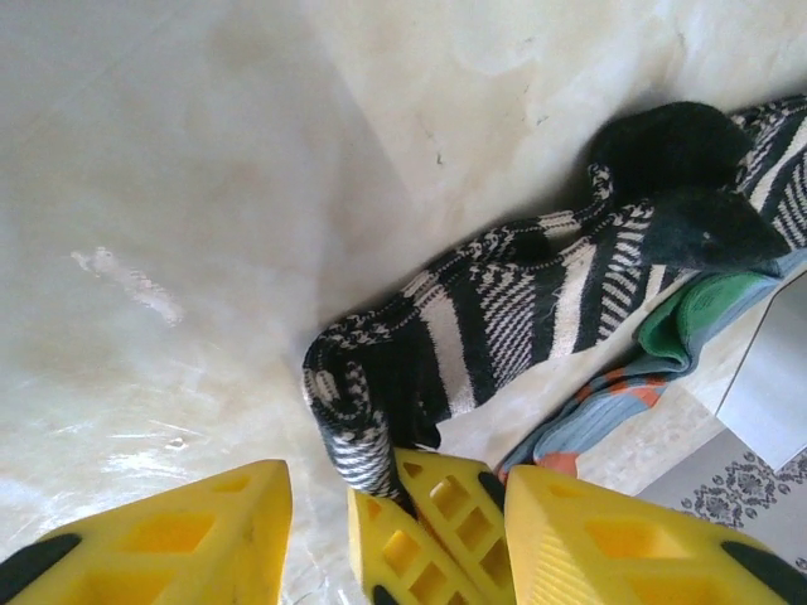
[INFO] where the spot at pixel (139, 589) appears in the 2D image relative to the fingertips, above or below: Below
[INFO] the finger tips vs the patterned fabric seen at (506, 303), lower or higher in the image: Lower
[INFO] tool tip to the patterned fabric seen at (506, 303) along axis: 67 mm
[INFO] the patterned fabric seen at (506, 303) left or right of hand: Right
